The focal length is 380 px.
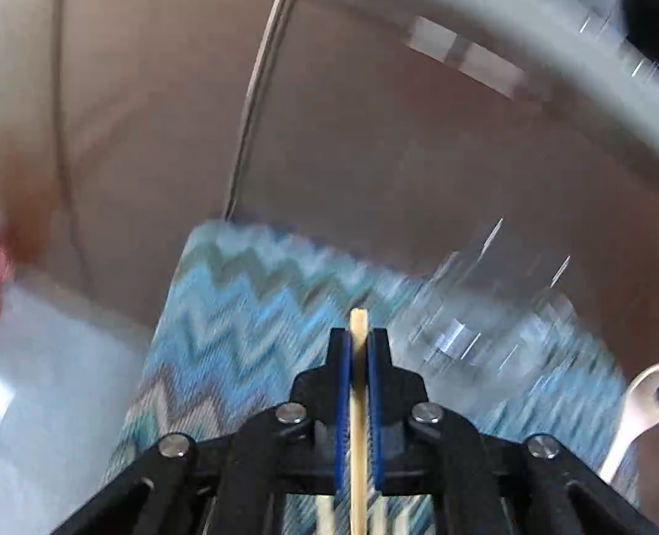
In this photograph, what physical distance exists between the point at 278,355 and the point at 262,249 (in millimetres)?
125

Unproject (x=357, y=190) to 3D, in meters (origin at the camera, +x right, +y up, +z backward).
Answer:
(0.027, 0.077, -0.368)

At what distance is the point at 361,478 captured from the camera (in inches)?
4.64

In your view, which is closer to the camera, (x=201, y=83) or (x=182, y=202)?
(x=201, y=83)

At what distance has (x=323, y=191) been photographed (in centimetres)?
37.7

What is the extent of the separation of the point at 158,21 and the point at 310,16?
0.144 meters

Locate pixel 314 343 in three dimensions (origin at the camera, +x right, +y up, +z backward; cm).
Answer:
(-1.5, -7.2, -35.4)

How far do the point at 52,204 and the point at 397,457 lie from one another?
2.005 ft

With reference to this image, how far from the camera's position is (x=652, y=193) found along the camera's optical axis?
0.956ft

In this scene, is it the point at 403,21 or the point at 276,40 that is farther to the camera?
the point at 276,40

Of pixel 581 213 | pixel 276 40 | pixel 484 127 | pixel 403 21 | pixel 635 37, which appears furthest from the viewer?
pixel 635 37

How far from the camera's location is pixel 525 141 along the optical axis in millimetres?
293

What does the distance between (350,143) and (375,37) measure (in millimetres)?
102

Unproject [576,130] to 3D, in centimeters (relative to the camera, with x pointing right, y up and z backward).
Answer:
(22.2, 12.1, -27.1)

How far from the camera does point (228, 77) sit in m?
0.299

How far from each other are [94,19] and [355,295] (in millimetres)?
407

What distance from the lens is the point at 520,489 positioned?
0.062 m

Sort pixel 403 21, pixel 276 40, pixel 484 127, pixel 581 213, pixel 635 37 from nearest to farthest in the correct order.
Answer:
pixel 403 21
pixel 276 40
pixel 484 127
pixel 581 213
pixel 635 37

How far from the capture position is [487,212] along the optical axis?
14.16 inches

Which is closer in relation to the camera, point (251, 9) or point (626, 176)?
point (251, 9)

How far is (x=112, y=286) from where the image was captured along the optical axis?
591 mm

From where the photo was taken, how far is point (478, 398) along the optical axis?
30.5 centimetres

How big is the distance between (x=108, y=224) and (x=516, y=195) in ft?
1.712
